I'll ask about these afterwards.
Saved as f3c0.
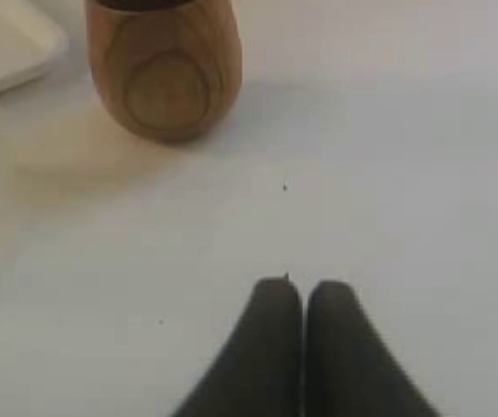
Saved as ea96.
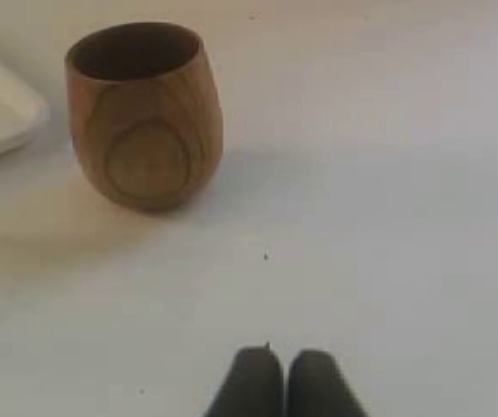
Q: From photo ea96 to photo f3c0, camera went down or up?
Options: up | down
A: down
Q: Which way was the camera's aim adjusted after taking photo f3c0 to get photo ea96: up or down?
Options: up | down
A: up
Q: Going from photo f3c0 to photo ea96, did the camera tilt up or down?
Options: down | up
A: up
